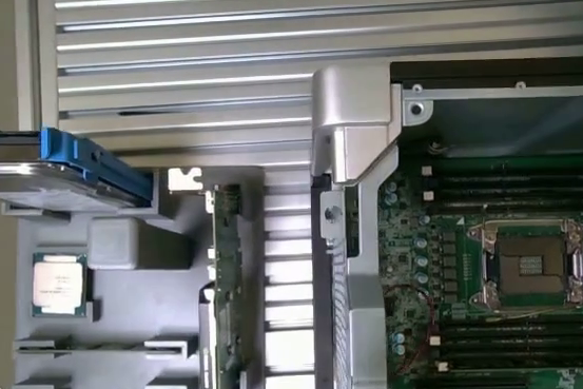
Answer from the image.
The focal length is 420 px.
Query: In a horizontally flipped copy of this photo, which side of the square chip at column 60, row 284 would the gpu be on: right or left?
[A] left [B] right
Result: A
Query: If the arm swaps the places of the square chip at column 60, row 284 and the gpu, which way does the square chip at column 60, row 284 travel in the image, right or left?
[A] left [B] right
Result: B
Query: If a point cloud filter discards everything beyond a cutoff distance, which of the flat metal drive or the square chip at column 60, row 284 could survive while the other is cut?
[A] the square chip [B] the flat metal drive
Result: B
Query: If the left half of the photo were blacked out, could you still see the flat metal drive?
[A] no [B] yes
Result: A
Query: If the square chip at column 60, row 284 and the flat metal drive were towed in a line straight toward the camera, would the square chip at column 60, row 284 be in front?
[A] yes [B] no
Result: B
